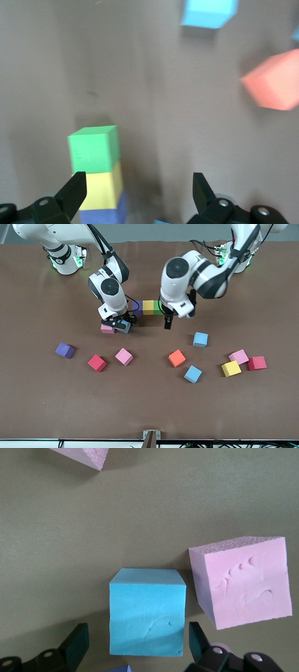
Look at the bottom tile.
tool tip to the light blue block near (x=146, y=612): 1.2 inches.
